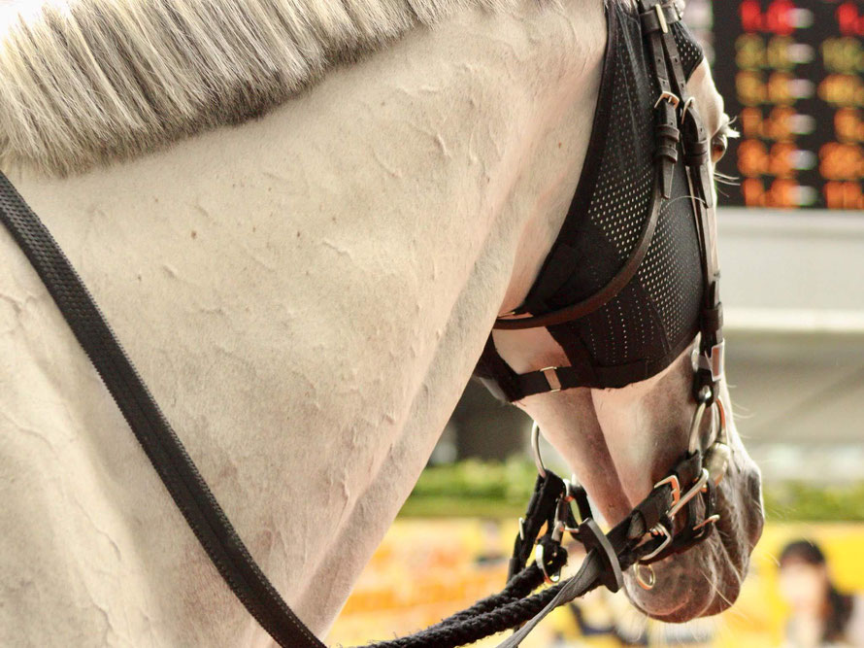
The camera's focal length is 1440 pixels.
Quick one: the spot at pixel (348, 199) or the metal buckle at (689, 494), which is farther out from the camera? I'd go with the metal buckle at (689, 494).
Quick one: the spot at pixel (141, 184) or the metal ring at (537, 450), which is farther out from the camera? I'd go with the metal ring at (537, 450).
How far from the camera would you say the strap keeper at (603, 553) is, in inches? The strap keeper at (603, 553) sits about 48.2 inches away.
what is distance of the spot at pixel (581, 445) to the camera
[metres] That's 1.340 metres.
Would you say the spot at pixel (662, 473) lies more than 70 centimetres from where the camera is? yes
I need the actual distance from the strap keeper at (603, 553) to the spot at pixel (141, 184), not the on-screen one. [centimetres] roughly 50.6 centimetres
